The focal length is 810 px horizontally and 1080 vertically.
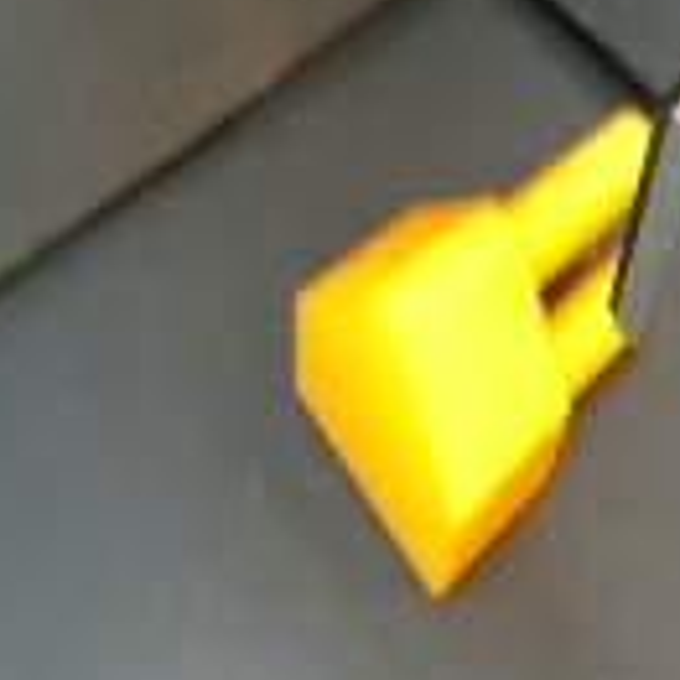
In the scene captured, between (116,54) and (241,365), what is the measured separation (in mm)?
87

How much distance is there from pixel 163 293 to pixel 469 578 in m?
0.12

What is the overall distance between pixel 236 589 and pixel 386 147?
4.95 inches

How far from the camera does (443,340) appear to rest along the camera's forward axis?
0.18 meters

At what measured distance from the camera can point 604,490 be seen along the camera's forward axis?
22.8 cm

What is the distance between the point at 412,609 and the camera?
21.7cm

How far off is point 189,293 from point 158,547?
0.06 meters

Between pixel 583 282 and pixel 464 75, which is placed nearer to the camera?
pixel 583 282

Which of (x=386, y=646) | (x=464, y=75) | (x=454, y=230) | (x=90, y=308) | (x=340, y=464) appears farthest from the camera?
(x=464, y=75)

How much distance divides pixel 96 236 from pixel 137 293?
23 mm

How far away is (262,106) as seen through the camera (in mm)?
293

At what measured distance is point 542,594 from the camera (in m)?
0.22

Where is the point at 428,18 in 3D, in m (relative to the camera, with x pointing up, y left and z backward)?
(0.095, -0.035, -0.310)

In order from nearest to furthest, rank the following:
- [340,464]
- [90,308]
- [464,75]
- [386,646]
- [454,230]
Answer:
[454,230]
[386,646]
[340,464]
[90,308]
[464,75]

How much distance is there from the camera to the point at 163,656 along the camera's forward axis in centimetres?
21.5

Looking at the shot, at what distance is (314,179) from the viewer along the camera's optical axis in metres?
0.28

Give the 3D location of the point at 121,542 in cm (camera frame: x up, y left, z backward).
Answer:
(-4.0, 5.8, -22.8)

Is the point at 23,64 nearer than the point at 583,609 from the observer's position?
No

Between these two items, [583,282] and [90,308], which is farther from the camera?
[90,308]

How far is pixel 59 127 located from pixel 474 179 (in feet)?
0.45

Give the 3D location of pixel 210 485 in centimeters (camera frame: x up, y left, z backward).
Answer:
(-3.0, 3.6, -23.4)

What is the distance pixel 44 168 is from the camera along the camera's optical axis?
258 mm

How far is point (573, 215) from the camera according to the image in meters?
0.21
